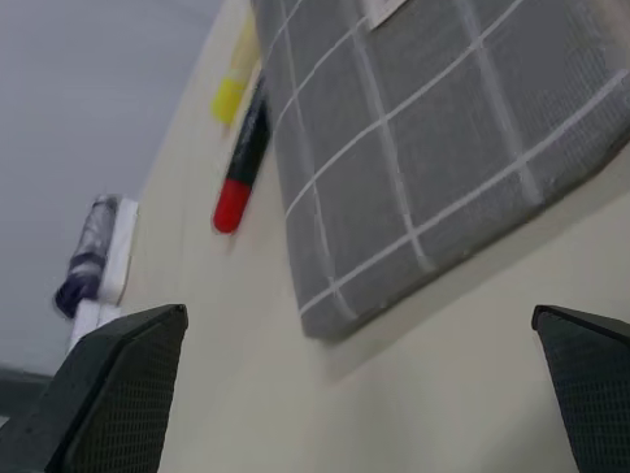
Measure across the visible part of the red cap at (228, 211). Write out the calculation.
True span ≈ 3.2 cm
Edge pixels: (222, 233), (238, 182)
Apparent span = √((238 − 222)² + (233 − 182)²) = 53 px
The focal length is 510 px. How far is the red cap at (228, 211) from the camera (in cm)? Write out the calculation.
Depth = focal length × true span ÷ apparent span = 510 × 3.2 ÷ 53 = 30.8 cm
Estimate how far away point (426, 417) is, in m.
0.120
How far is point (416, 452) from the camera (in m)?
0.120
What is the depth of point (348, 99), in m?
0.171
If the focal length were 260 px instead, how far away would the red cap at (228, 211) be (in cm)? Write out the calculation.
Depth = focal length × true span ÷ apparent span = 260 × 3.2 ÷ 53 = 15.7 cm
